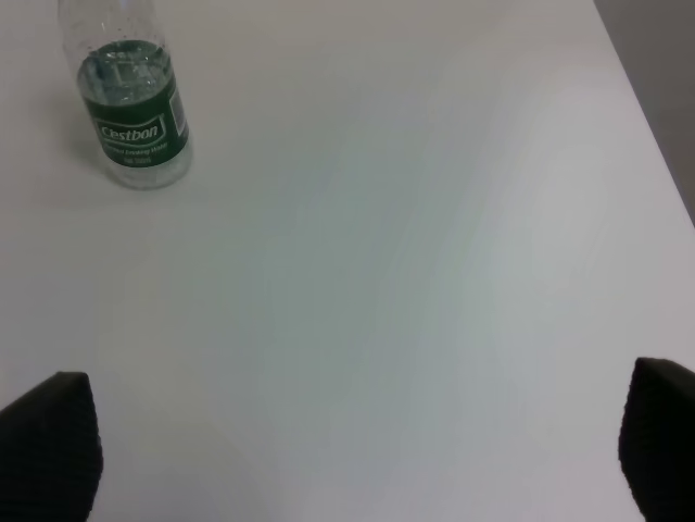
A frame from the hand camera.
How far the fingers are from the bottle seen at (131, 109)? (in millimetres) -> roughly 313 mm
